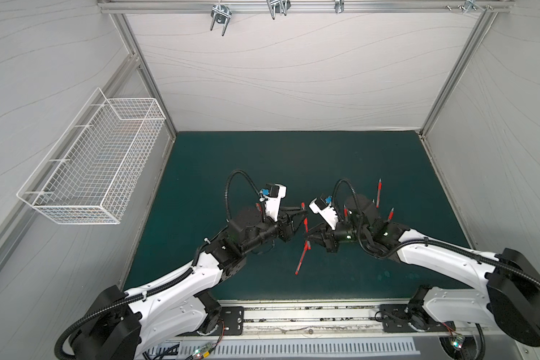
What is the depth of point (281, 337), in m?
0.73
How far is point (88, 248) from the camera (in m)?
0.73
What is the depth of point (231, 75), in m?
1.04
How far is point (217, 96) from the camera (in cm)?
111.2
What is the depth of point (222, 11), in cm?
80.1
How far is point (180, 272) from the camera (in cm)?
51.7
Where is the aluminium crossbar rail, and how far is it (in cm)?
(105, 5), 78.7 cm
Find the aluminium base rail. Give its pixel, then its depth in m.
(264, 320), 0.765 m
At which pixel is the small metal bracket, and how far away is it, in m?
(339, 7), 0.797 m
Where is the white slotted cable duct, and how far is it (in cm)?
(182, 349), 71.1 cm
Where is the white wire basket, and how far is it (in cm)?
(93, 172), 70.0 cm
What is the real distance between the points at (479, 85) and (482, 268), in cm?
72.9
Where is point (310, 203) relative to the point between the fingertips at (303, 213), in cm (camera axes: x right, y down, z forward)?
1.8, -3.4, -2.3
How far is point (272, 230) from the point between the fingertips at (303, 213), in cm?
12.0
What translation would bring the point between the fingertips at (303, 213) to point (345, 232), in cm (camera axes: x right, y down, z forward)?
10.7, 3.7, -6.1
